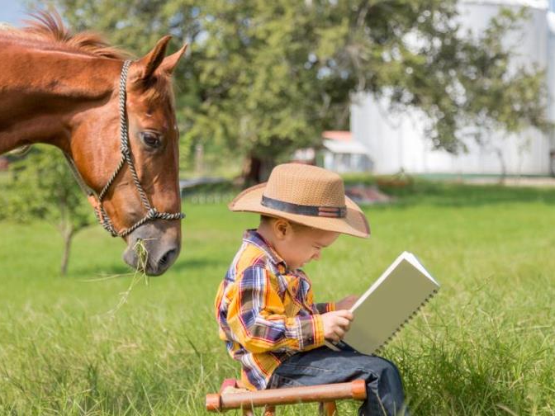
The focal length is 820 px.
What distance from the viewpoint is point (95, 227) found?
21.6 m

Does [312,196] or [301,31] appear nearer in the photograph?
[312,196]

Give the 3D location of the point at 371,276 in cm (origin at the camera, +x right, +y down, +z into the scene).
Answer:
(95, 69, 827)

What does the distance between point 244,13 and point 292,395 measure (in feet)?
79.7

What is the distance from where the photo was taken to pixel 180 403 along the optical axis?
3.57m

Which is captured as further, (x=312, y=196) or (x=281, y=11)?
(x=281, y=11)

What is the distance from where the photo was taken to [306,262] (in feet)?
10.2

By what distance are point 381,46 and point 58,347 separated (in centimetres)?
2265

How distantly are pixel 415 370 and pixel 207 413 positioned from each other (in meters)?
0.94

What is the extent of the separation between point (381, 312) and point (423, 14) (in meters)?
25.2

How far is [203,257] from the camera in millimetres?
15484

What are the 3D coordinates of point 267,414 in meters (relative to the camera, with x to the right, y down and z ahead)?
(-0.04, 0.74, 2.92)

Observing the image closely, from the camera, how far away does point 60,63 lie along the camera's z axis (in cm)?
338

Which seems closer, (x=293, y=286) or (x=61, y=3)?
(x=293, y=286)

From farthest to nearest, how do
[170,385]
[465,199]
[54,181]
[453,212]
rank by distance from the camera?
[465,199], [453,212], [54,181], [170,385]

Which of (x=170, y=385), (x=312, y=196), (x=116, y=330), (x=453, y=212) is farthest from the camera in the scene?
(x=453, y=212)

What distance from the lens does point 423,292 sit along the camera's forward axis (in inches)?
111

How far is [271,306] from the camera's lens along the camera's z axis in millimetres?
2801

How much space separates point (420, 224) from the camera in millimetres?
20418

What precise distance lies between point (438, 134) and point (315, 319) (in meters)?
23.9

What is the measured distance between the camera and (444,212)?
2423 centimetres

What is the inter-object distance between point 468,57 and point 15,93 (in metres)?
25.7

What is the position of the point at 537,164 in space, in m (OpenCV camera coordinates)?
(16.87, -2.82, 52.96)
